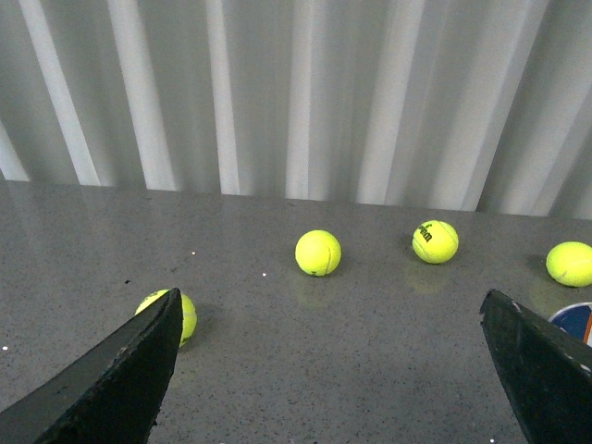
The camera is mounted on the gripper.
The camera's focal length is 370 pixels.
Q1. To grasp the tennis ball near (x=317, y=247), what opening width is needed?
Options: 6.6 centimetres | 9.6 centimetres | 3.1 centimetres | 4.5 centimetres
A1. 6.6 centimetres

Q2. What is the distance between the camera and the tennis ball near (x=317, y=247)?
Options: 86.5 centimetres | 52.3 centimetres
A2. 52.3 centimetres

